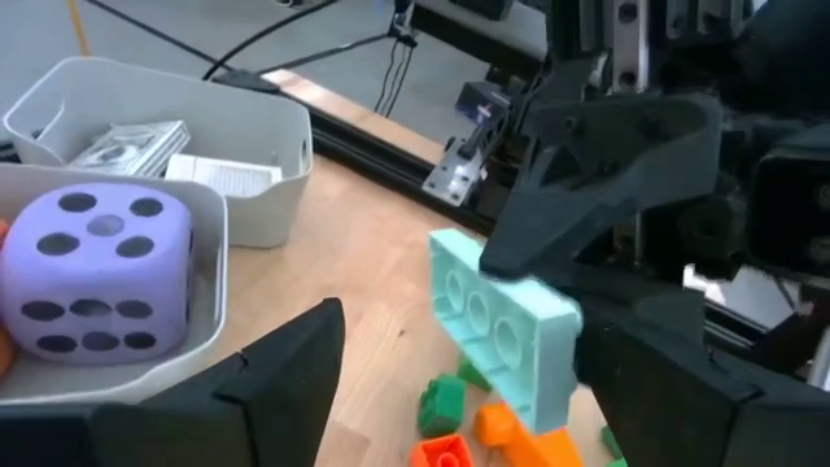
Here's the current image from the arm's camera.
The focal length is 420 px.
### One person says the purple dice at pixel (99,240) is left of the green brick at pixel (442,397) in the camera view; another says right. Which word did the correct person use: left or right?
A. left B. right
A

### Along the camera's left-right direction, which way would the purple dice at pixel (99,240) have to move to get farther from the green brick at pixel (442,397): right or left?
A. right B. left
B

### Suppose a haze effect is added that grows stronger toward the top of the picture; which of the purple dice at pixel (99,240) or the green brick at pixel (442,397) looks hazier?
A. the green brick B. the purple dice
B

### In image coordinates where y increases downward, which object has the bigger y value: the purple dice at pixel (99,240) or the green brick at pixel (442,397)?
A. the purple dice B. the green brick
B

### If the robot kept only the left half of the image, would the part of the white plastic tray at pixel (42,382) still be visible?
A. no B. yes
B

